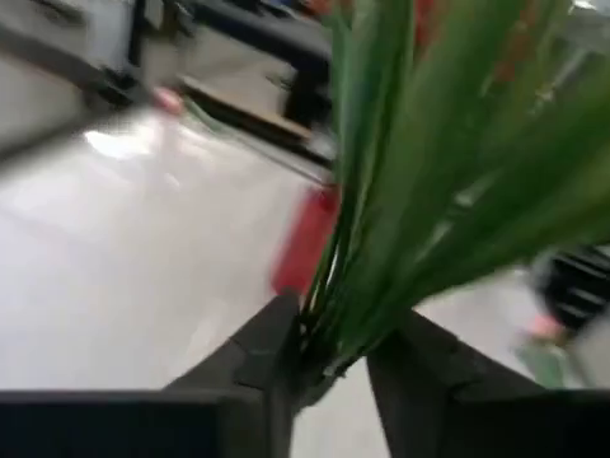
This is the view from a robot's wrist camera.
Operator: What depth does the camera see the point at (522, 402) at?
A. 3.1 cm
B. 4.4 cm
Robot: B
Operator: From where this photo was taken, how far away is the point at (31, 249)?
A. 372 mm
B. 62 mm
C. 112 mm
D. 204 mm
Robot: A
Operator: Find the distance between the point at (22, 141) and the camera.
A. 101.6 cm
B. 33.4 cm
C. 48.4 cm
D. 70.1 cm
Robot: C
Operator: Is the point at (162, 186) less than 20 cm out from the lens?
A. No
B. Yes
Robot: A
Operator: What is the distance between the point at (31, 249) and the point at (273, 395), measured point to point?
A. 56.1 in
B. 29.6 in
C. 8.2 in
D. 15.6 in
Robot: D
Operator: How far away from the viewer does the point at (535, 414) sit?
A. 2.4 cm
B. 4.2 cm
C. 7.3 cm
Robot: B
